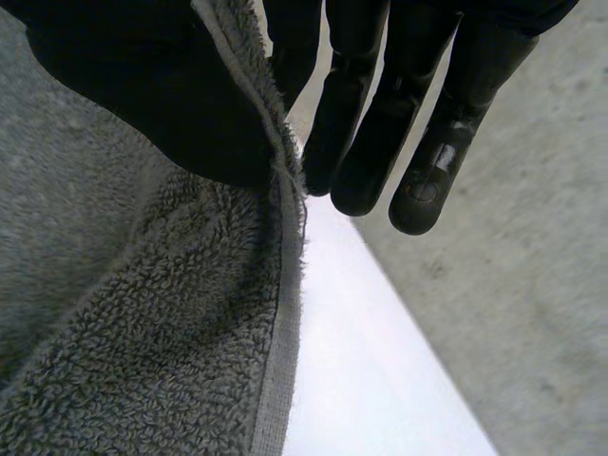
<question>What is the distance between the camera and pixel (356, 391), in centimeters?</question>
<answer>About 37.3 cm.</answer>
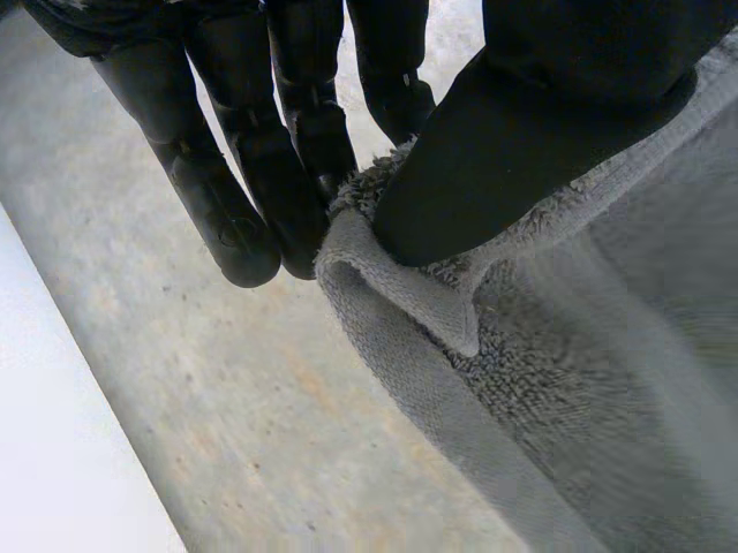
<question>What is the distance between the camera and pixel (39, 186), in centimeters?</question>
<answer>About 74.0 cm.</answer>
